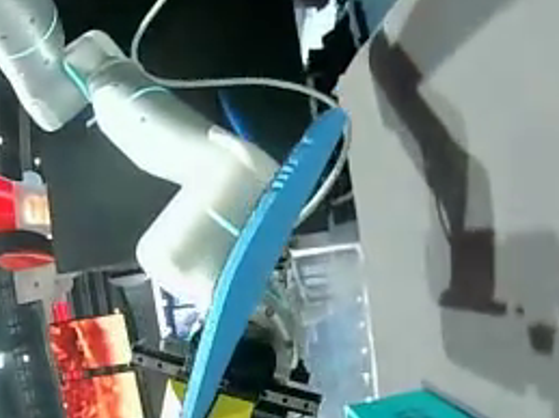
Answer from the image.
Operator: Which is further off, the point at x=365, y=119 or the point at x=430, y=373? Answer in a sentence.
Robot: Of the pair the point at x=365, y=119 and the point at x=430, y=373, the one farther out is the point at x=365, y=119.
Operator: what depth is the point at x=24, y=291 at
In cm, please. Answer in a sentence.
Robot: Measured from the camera, the point at x=24, y=291 is 630.4 centimetres away.
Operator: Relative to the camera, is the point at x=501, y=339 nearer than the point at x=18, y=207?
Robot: yes
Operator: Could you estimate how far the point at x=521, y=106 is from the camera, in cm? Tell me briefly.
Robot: The depth of the point at x=521, y=106 is 40.1 centimetres.
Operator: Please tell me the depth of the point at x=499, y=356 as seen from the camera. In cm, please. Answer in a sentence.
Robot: The distance from the camera to the point at x=499, y=356 is 46.7 centimetres.
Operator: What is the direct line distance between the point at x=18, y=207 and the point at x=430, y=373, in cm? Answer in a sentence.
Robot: As the crow flies, the point at x=18, y=207 to the point at x=430, y=373 is 634.1 centimetres.
